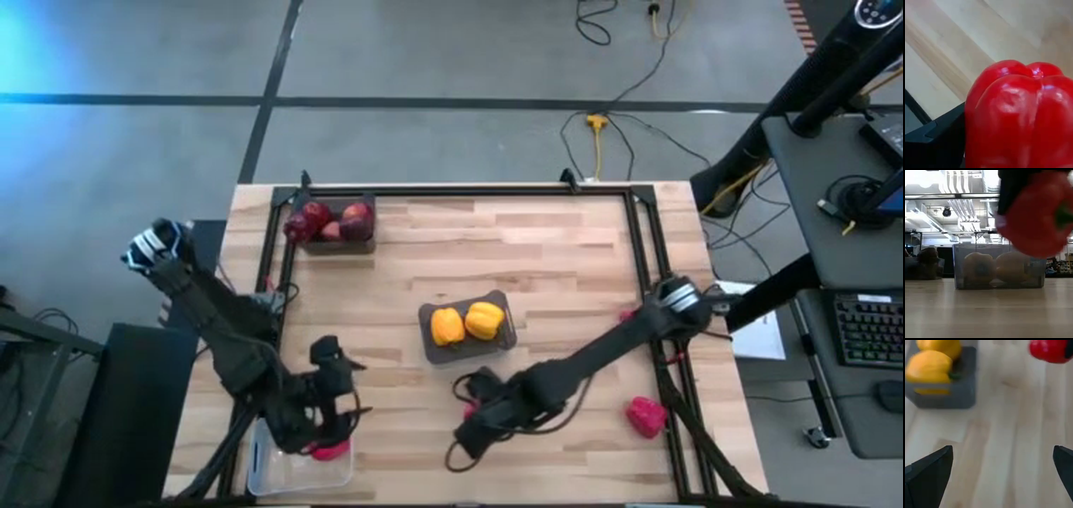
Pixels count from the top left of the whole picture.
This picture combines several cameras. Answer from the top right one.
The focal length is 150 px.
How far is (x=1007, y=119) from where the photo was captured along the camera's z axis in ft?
0.207

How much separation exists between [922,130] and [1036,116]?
0.164 ft

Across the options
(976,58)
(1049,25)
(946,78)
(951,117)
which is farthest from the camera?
(946,78)

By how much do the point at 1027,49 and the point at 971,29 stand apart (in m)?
0.081

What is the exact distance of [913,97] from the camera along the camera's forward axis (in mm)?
276

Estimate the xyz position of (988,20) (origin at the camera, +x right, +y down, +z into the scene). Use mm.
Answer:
(0, -81, 196)

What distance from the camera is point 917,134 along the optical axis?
0.067 metres

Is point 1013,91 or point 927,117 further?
point 927,117

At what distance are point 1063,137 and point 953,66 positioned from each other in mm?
195

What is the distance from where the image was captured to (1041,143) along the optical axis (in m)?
0.060

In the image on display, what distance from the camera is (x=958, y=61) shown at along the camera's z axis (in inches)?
8.82

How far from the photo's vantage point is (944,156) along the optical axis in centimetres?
7.0

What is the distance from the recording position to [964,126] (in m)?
0.088

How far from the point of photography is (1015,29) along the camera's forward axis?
0.593 ft

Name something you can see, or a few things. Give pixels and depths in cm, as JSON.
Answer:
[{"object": "bright red bell pepper", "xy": [1032, 116], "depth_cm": 6.3}]

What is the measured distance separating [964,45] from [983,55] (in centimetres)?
3.3

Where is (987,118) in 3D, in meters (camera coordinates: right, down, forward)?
(-0.001, 0.015, 0.067)

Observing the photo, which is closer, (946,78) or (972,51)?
(972,51)
